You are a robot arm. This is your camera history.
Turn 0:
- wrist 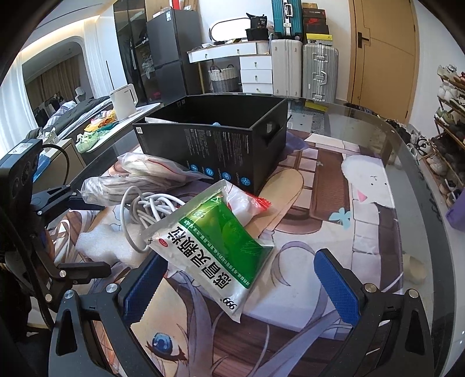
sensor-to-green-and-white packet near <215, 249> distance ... 11 cm.
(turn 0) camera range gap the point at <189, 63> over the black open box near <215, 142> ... 150 cm.
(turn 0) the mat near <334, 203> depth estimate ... 17 cm.
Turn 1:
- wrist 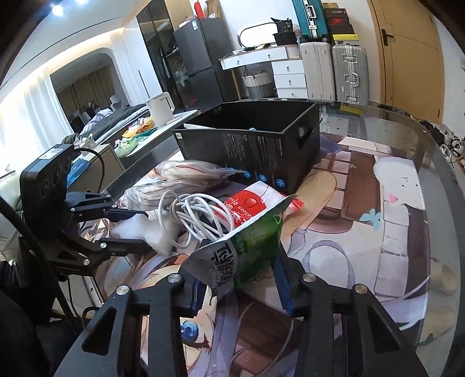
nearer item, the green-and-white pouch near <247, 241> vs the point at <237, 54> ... The green-and-white pouch near <247, 241>.
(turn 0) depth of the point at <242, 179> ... 17 cm.
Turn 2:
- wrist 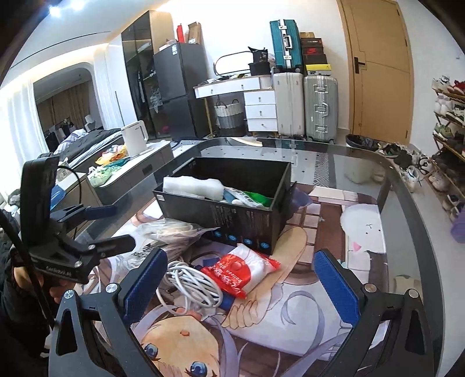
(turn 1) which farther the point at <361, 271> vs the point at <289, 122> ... The point at <289, 122>.
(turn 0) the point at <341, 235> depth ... 14 cm.
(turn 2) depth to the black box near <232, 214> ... 20 cm.
